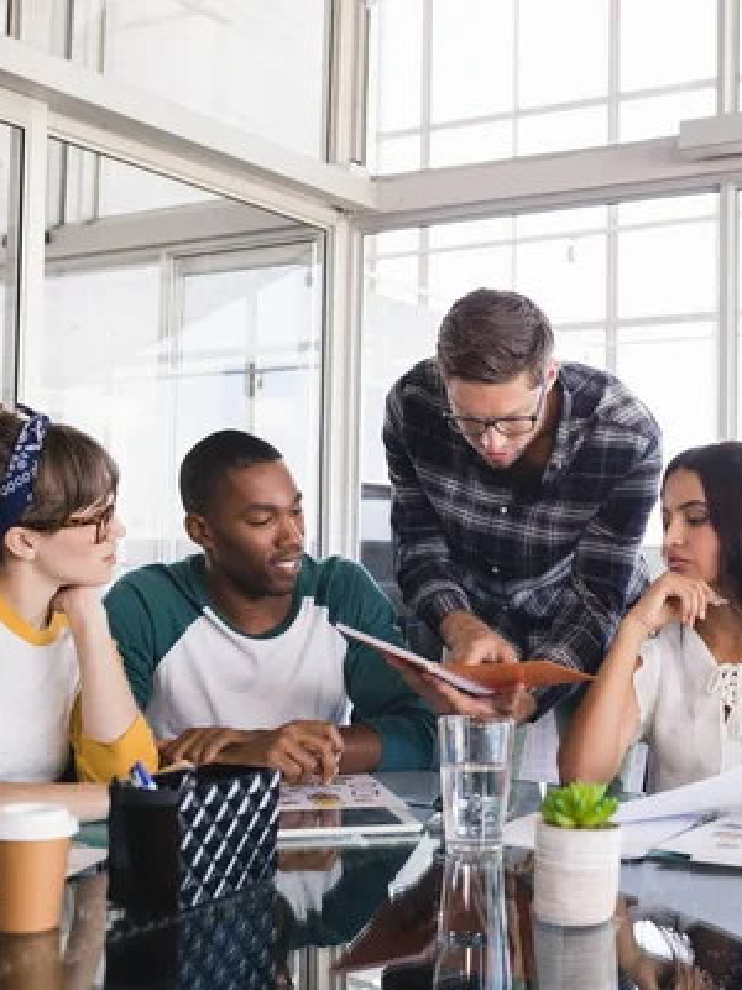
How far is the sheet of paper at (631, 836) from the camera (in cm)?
144.2
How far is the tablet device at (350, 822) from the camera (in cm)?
150.5
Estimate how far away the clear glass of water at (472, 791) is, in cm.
133.7
